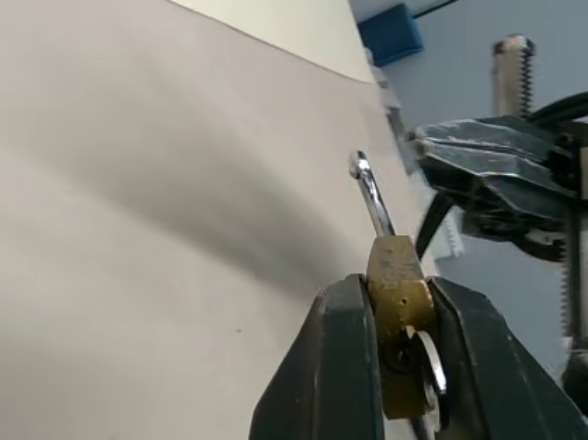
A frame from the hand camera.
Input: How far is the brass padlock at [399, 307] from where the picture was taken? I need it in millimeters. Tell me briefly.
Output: That's 89mm.
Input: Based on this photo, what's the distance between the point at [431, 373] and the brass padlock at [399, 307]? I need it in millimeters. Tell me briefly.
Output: About 14mm apart.
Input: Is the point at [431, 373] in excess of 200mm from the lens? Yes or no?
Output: no
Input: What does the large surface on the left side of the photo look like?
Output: Plain, smooth and pale cream.
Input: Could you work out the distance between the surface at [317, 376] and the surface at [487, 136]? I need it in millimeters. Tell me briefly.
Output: Straight line: 122mm.
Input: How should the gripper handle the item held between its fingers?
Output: It should keep a firm grip on the sides of the metal body so that the item does not slip or twist.
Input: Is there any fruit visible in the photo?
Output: No, none is visible.
